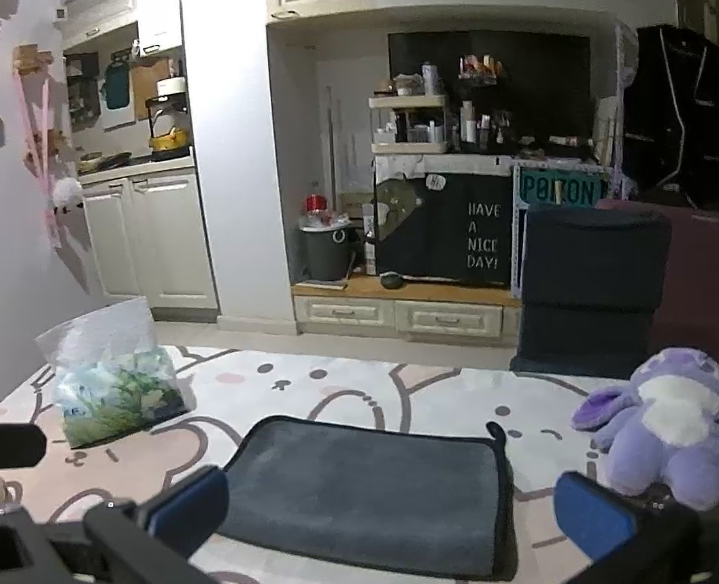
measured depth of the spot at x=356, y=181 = 2.7 m
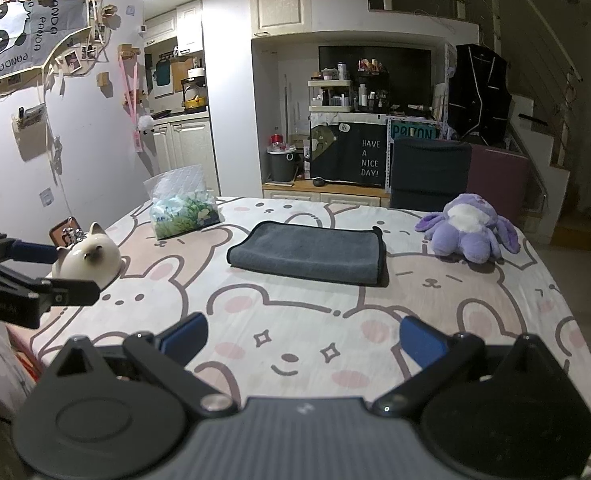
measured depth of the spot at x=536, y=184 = 1.8 m
